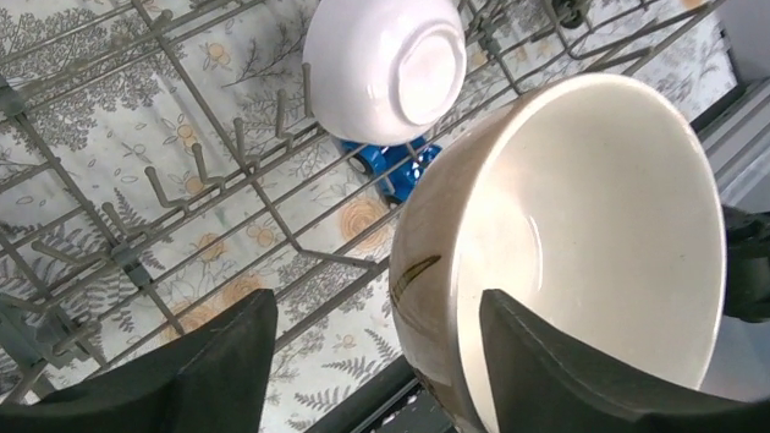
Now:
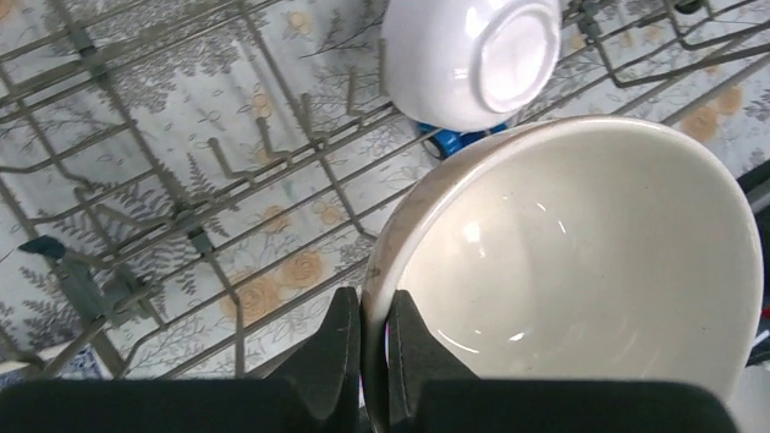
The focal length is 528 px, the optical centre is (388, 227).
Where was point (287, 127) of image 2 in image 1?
[215, 155]
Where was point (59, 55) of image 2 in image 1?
out of view
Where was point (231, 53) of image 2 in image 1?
[152, 86]
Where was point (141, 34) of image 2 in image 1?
[58, 71]
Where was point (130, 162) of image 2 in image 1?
[52, 202]
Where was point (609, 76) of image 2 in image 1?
[511, 87]
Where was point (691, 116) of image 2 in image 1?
hidden
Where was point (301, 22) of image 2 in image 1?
[220, 53]
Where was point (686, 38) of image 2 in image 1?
[573, 50]
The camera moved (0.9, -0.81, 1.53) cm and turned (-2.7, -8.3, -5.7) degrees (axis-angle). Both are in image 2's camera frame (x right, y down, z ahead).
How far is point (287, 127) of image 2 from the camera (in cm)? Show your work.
Match in image 1: (215, 155)
Lens distortion: small
Without the rotation = (215, 155) rotated by (2.7, 8.3, 5.7) degrees = (304, 120)
Parallax in x = 304 - 287 = 17 px
Pixels from centre = 304 - 388 = -84 px
Depth = (focal length * move right - pixels from centre * move ahead) / parallax = (528 * 0.9 - (-84) * 1.53) / 17 = (475.2 - (-128.52)) / 17 = 603.72 / 17 = 35.5 cm
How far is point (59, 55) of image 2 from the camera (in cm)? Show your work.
Match in image 1: out of view, so can't triangulate
Depth by eye: about 31.7 cm
